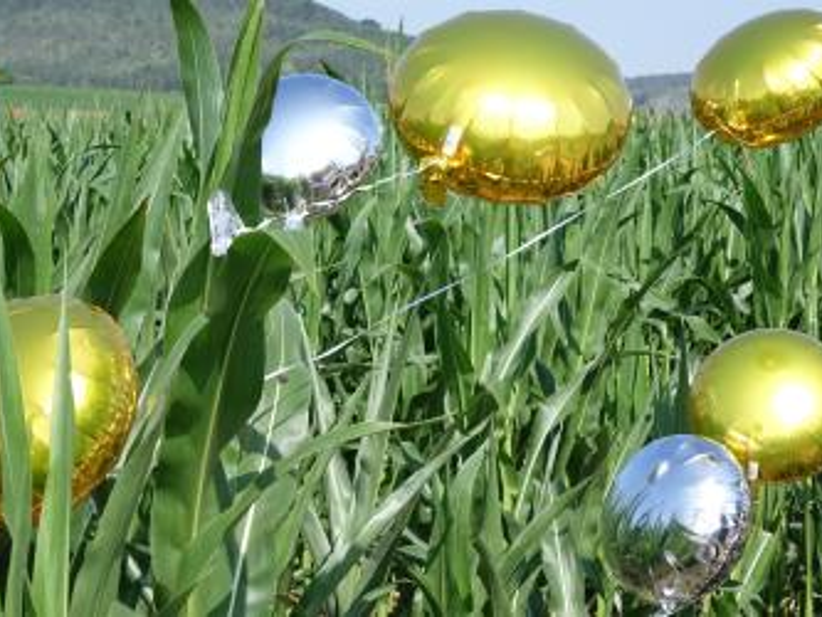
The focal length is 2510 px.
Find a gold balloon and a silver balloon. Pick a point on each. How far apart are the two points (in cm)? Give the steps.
Gold balloon: at (509, 107), depth ≈ 356.2 cm
Silver balloon: at (317, 146), depth ≈ 362.9 cm
Gap across the image ≈ 28.0 cm
Depth gap = 362.9 − 356.2 = 6.7 cm
Distance = √(gap across the image² + depth gap²) = √(28.0² + 6.7²) = 28.8 cm
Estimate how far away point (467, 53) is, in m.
3.58
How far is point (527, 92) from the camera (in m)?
3.56
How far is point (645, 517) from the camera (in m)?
3.63
